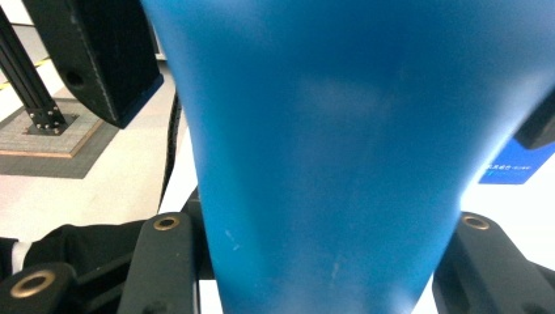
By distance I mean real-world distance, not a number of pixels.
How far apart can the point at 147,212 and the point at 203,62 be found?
109.3cm

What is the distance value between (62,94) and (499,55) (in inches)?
77.71

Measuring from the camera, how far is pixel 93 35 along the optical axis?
0.050m

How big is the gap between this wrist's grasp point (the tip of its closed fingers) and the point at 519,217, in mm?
291

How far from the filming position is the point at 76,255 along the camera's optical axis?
32.6cm

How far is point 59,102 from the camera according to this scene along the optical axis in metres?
1.492

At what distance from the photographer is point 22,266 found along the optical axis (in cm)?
30.7

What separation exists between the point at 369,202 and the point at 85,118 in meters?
1.668

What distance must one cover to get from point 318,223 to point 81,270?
0.359 meters

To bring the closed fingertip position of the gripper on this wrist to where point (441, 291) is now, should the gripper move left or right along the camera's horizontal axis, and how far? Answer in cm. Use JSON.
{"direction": "right", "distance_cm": 3.5}

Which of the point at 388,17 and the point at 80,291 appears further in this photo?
the point at 80,291

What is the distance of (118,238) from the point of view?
0.351 metres

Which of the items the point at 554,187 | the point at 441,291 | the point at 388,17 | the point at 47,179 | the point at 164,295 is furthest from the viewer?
the point at 47,179

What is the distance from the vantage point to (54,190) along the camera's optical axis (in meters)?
1.074

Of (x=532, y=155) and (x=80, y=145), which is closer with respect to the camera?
(x=532, y=155)

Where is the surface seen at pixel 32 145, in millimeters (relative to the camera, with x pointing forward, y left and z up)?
(1226, 1064, 47)

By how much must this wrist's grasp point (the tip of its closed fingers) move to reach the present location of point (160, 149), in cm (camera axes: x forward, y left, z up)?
(116.9, 53.5, 3.8)

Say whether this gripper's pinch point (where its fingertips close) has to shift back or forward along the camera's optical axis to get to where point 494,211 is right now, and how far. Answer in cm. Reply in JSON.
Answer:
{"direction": "forward", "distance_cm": 17.2}

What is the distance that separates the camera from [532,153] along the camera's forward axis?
0.282 m

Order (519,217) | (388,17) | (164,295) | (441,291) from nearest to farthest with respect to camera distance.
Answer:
(388,17), (164,295), (441,291), (519,217)

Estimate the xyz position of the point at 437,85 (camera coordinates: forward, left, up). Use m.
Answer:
(0.039, -0.022, 0.010)

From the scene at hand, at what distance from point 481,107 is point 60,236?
44.0cm

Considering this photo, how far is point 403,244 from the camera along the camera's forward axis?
59 millimetres

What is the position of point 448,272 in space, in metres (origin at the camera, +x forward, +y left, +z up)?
(0.072, -0.043, -0.029)

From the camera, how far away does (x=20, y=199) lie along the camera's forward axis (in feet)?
3.406

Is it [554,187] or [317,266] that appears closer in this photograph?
[317,266]

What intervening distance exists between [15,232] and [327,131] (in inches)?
50.29
